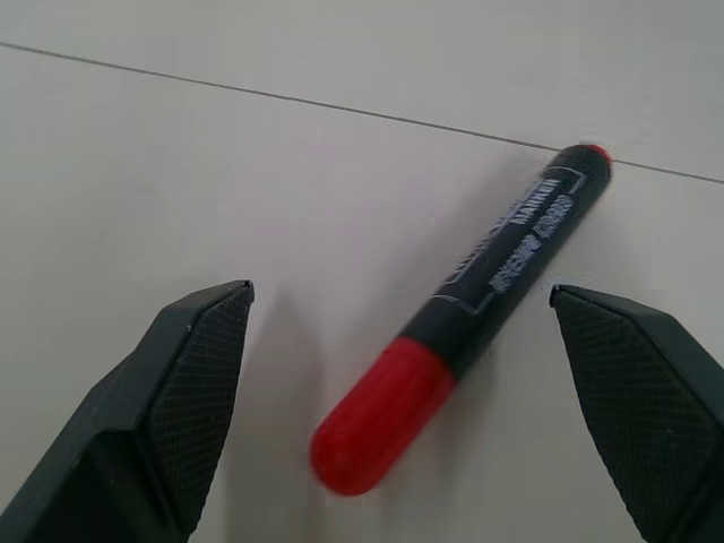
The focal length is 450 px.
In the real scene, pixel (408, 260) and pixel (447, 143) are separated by 0.050 m, point to point.
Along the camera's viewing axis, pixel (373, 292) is 0.122 m out.
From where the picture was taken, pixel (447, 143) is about 0.152 m away.
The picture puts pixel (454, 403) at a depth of 0.112 m.
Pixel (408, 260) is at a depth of 0.128 m.
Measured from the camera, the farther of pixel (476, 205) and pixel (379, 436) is pixel (476, 205).
